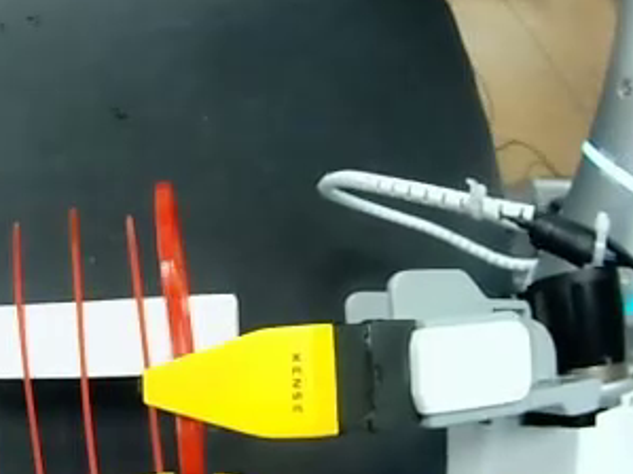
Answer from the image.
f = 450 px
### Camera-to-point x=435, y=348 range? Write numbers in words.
ten centimetres

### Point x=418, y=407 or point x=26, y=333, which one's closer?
point x=418, y=407

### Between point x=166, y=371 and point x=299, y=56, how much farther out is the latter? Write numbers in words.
forty-three centimetres

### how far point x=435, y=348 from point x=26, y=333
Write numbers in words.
thirty-three centimetres

